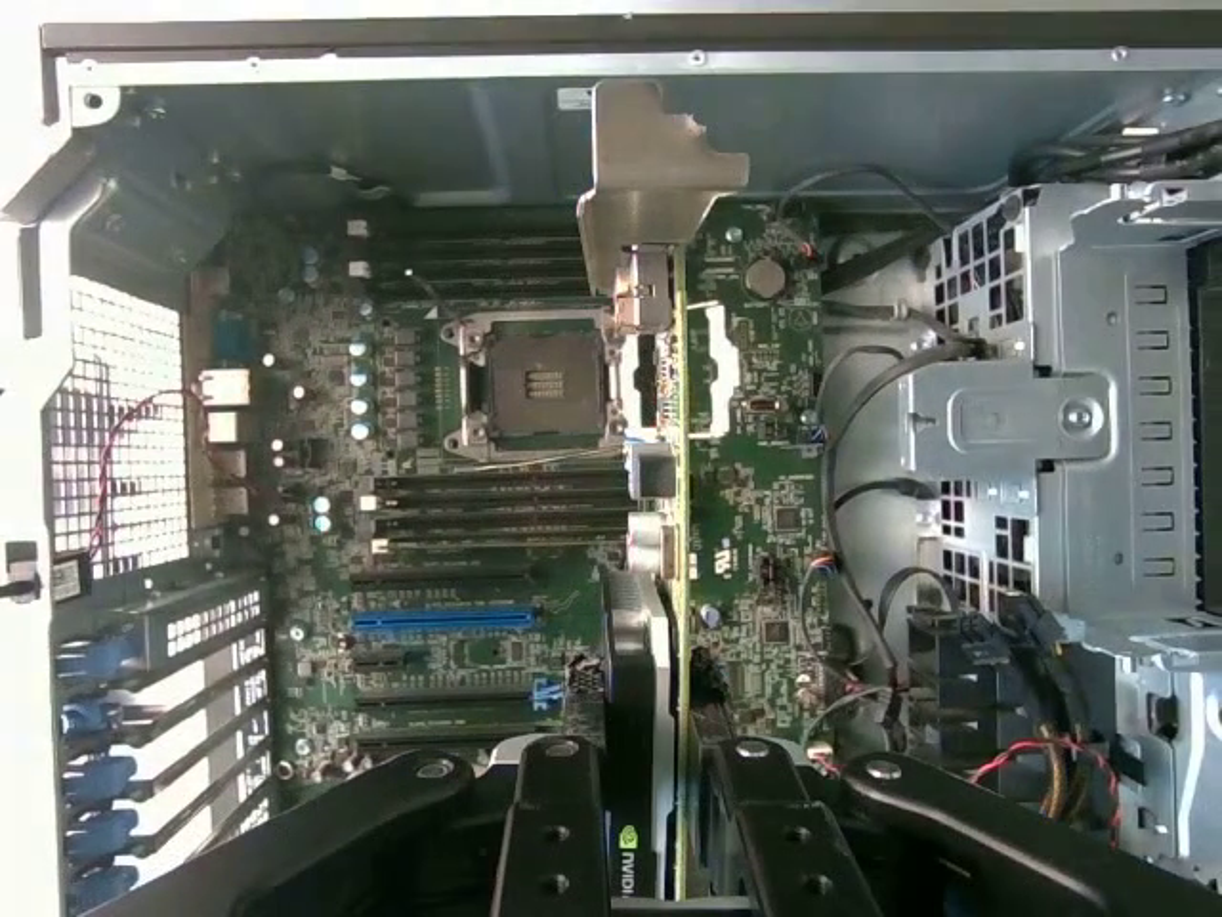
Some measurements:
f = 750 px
the CPU socket at x=537, y=373 span across:
8.0 centimetres
the CPU socket at x=537, y=373 distance from lens:
38.1 centimetres
